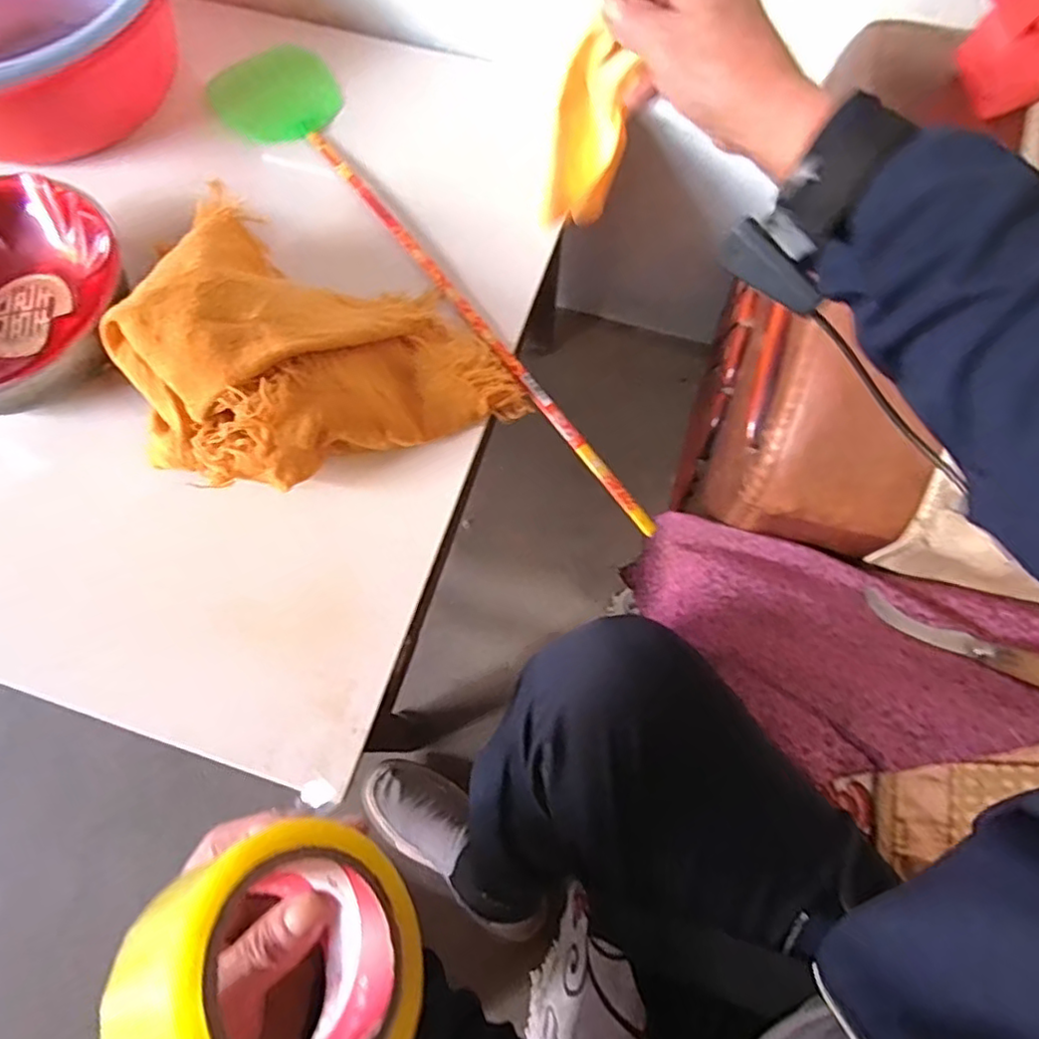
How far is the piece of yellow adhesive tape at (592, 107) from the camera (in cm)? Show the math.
Edge pixels: (602, 17), (559, 225)
Real size ≈ 15.6 cm
Size in pixels = sqrt((602 - 559)^2 + (225 - 17)^2) = 212 px
Focal length ≈ 620 px
Distance from the camera = focal length * real size / size in pixels = 620 * 15.6 / 212 = 45.6 cm
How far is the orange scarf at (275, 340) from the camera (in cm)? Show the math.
Edge pixels: (176, 244), (521, 417)
Real size ≈ 33.3 cm
Size in pixels = sqrt((521 - 176)^2 + (417 - 244)^2) = 386 px
Distance from the camera = focal length * real size / size in pixels = 620 * 33.3 / 386 = 53.5 cm
